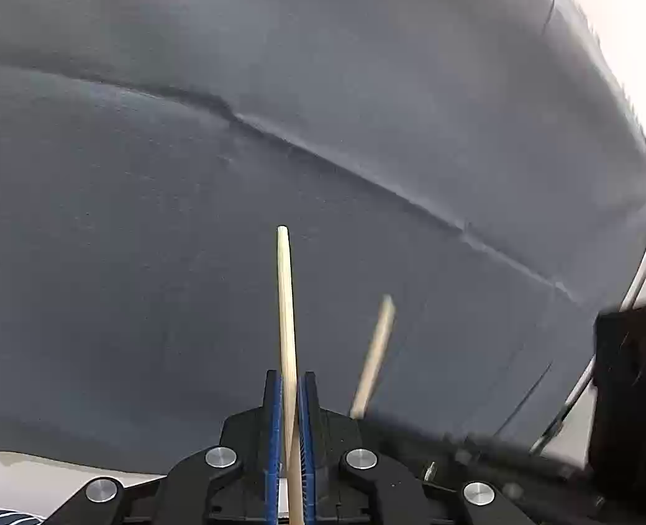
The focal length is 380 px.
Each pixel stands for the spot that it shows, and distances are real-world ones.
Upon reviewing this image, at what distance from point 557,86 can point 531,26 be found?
0.230ft

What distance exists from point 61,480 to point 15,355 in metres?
0.148

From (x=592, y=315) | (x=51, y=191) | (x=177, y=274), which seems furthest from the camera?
(x=592, y=315)

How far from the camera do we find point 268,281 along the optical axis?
254 mm

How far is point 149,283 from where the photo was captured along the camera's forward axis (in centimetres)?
21.9

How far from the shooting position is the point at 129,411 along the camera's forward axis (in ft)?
0.821

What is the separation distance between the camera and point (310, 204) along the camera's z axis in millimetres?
244

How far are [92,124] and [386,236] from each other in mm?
209

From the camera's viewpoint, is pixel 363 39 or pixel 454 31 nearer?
pixel 363 39

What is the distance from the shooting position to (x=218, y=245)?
0.751 ft

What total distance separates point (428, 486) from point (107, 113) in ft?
0.704

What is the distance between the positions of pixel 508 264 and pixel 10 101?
427 mm

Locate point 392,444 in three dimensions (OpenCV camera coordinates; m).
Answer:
(0.026, 0.065, 0.125)

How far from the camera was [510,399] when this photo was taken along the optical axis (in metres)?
0.503

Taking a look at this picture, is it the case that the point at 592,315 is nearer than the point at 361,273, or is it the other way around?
the point at 361,273

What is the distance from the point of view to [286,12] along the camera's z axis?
7.44 inches

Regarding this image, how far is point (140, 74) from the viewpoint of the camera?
17.1 cm

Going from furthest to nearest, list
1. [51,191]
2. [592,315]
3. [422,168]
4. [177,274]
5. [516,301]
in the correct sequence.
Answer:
[592,315], [516,301], [422,168], [177,274], [51,191]

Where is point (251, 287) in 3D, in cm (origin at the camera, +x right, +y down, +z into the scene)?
(-4.7, 1.6, 25.0)

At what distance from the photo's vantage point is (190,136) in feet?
0.645

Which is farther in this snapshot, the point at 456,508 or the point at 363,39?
the point at 363,39

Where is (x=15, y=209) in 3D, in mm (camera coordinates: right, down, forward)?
(-174, -35, 165)

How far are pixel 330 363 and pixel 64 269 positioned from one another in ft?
0.705
